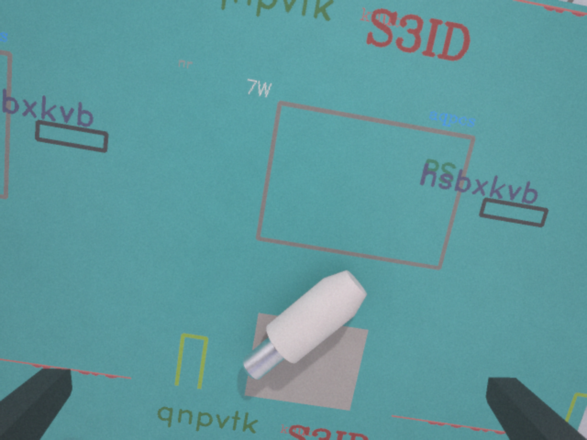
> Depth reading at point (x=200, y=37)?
About 12.6 centimeters
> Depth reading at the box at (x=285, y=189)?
About 13.6 centimeters
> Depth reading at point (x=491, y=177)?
About 13.6 centimeters
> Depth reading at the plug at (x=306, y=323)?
About 13.1 centimeters
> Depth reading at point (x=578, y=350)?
About 15.0 centimeters
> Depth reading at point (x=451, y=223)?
About 13.9 centimeters
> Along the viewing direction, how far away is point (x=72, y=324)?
About 14.5 centimeters
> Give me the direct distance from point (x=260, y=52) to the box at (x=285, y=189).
About 4.0 centimeters
